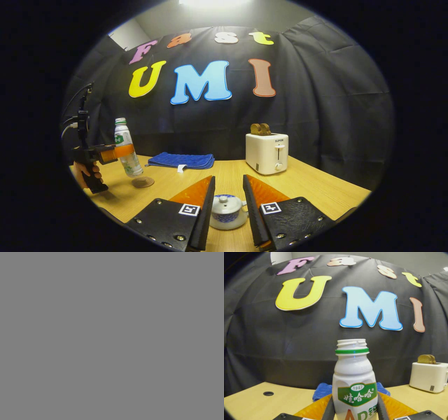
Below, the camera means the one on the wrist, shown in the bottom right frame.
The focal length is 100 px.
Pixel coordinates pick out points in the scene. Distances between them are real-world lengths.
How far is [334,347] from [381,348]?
0.879 feet

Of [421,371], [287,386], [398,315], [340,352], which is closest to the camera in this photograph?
[340,352]

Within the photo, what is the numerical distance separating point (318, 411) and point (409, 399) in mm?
460

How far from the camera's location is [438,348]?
53.6 centimetres

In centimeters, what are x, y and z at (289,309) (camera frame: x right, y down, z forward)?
(-30.0, -19.7, 58.6)

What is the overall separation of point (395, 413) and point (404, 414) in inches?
0.43

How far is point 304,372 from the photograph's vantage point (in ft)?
1.677

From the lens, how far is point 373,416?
0.089 meters

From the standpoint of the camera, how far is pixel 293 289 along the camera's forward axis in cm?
62.7

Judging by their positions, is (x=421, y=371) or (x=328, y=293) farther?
(x=328, y=293)

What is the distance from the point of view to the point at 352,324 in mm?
566

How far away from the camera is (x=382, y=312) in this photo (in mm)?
587

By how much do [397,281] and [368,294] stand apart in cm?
40.2

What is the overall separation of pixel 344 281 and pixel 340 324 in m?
0.394

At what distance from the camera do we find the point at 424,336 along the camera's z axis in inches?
22.01

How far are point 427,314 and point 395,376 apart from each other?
0.697 meters

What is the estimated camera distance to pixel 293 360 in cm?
52.5

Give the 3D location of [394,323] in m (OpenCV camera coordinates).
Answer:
(0.366, -0.104, 0.572)

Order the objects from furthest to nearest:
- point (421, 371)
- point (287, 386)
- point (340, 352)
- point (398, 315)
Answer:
1. point (398, 315)
2. point (287, 386)
3. point (421, 371)
4. point (340, 352)

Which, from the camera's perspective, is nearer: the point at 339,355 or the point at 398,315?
the point at 339,355

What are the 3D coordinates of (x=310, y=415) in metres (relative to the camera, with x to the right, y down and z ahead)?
(-0.032, 0.090, 0.072)

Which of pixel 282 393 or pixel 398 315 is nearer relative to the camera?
pixel 282 393

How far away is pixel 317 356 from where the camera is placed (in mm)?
529
